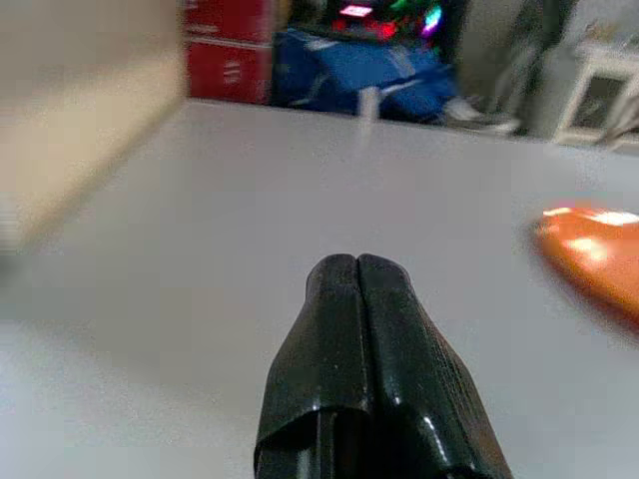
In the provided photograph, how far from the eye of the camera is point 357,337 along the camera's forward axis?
6.4cm

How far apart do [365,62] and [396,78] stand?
85mm

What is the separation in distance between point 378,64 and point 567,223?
1.975ft

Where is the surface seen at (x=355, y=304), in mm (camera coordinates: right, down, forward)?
(5, 12, 72)

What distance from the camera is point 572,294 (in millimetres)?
304

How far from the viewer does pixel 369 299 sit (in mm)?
74

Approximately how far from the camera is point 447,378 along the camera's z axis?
0.062 meters

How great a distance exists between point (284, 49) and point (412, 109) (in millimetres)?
293

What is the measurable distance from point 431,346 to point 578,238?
14.38 inches

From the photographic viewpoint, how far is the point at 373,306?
0.072 metres

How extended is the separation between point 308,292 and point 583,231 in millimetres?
379

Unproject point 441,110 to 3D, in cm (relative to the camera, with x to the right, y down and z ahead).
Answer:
(24.5, -27.5, 86.0)

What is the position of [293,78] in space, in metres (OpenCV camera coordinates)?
(-0.066, -0.318, 0.799)

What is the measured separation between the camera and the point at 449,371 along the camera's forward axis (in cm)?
6.4

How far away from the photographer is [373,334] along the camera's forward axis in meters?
0.067

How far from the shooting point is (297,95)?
0.814m

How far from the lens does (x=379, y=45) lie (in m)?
0.854
